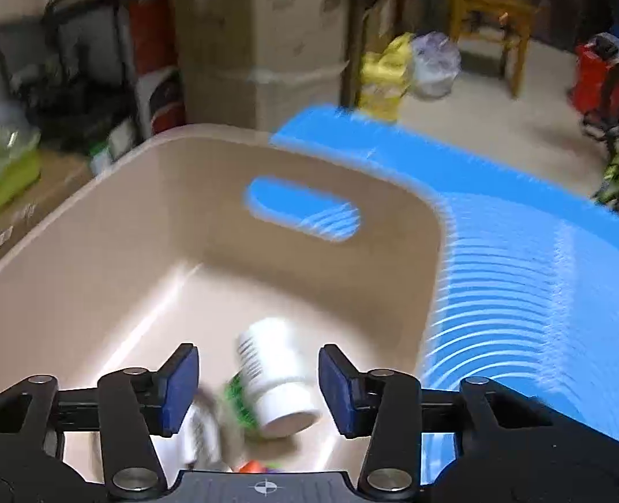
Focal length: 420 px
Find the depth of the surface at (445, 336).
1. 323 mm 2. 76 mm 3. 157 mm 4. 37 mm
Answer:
1
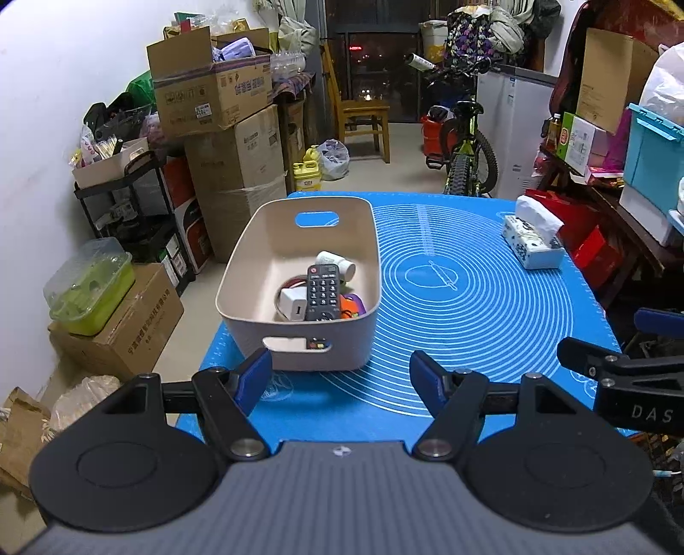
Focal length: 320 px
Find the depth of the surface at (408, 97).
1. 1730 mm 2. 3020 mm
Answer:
2
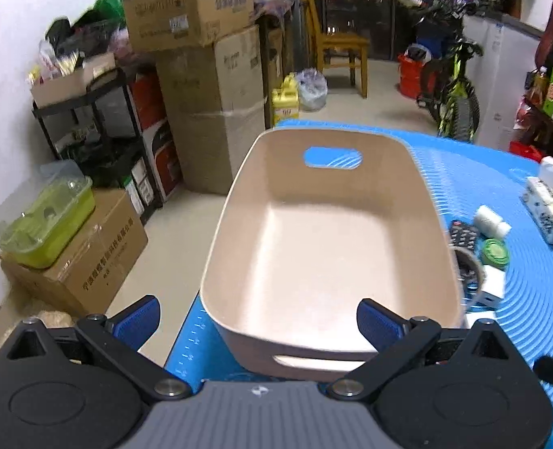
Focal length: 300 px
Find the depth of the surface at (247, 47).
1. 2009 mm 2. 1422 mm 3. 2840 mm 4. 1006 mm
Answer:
4
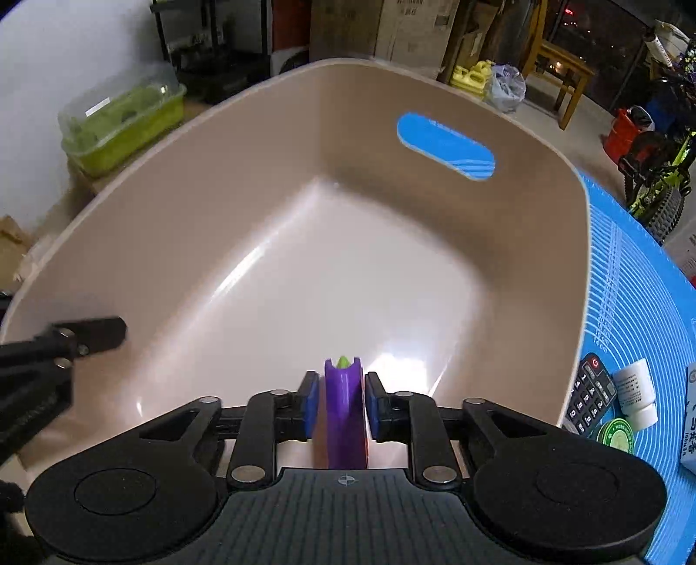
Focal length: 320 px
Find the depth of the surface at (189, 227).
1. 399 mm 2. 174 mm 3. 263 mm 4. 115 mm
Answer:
2
